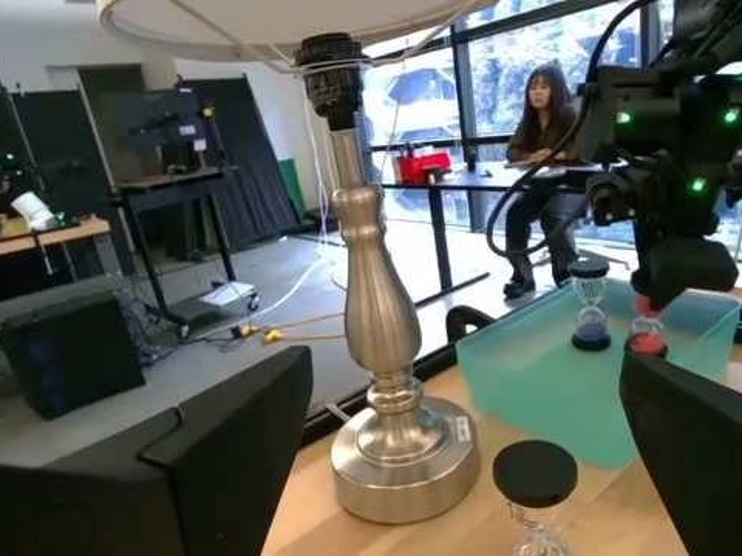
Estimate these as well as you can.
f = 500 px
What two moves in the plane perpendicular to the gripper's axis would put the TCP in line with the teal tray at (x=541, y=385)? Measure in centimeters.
9.6 centimeters right and 17.4 centimeters down.
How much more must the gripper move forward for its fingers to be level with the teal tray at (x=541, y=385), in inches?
11.0 inches.
